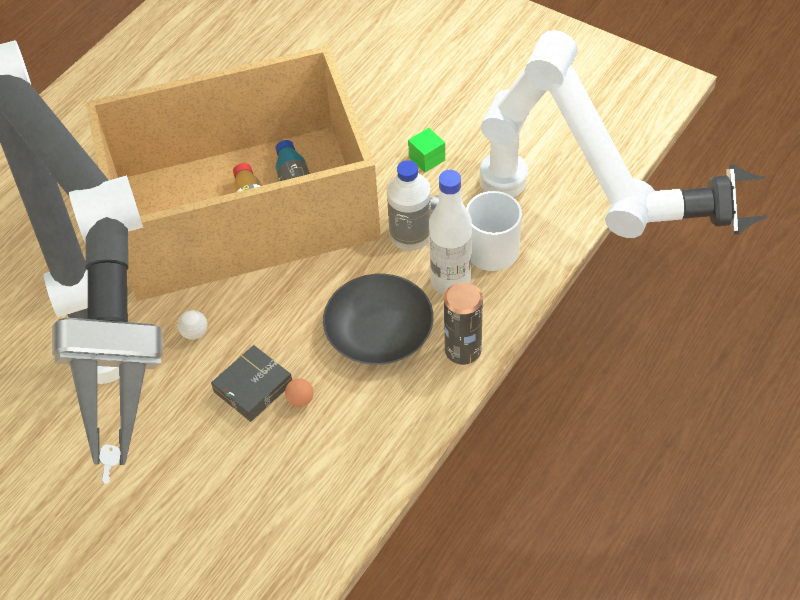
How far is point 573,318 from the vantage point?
285.8 centimetres

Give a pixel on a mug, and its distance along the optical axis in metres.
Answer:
[494,219], 1.941 metres

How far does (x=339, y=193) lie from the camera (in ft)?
6.064

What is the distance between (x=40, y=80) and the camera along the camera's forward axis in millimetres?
3365

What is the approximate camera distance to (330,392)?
1802 millimetres

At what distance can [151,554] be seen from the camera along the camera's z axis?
5.469 feet

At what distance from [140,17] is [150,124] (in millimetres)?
387

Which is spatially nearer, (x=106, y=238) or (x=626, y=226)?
(x=106, y=238)

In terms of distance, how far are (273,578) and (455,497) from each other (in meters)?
1.009

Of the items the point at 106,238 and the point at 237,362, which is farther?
the point at 237,362

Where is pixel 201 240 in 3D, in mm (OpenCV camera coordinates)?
(-287, -86, 1841)

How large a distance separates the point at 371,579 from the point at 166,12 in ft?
3.767

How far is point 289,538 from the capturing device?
1.673 metres

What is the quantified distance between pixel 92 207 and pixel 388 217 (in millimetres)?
601

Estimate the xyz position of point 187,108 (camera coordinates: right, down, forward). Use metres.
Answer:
(-0.328, -0.296, 1.970)

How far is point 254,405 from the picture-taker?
176.2 centimetres

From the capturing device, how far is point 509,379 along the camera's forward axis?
2.771 metres
